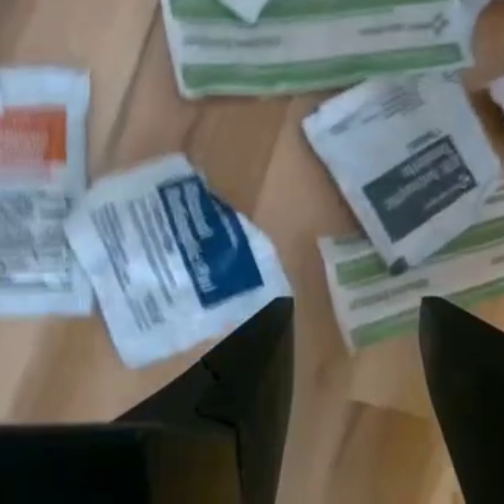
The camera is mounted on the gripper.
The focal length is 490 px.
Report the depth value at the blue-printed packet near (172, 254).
~0.131 metres
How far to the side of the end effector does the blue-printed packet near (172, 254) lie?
0.049 metres left
